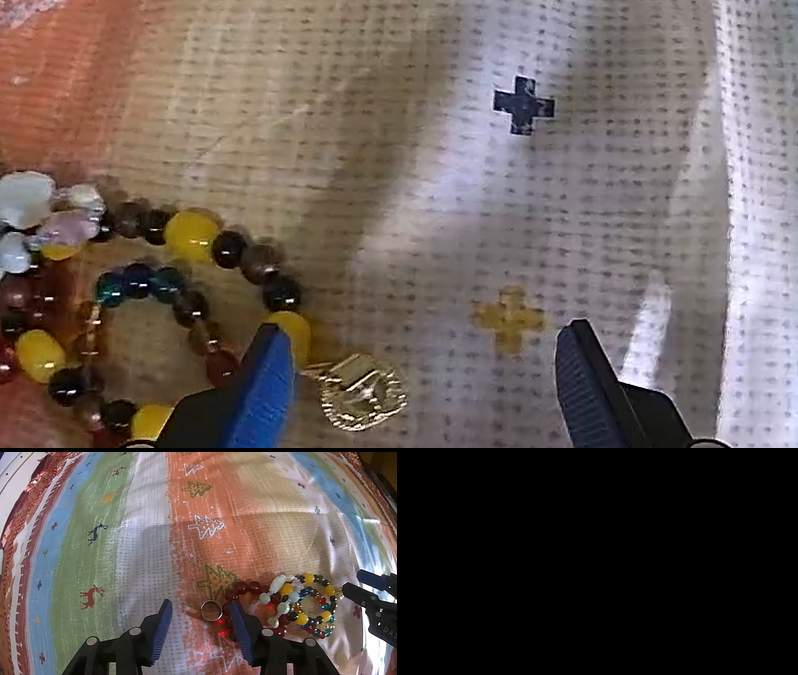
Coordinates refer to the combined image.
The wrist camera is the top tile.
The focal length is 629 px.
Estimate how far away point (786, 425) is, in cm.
12.5
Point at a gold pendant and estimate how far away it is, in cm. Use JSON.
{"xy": [362, 392], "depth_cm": 13.5}
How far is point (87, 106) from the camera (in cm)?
17.3
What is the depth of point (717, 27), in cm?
16.0
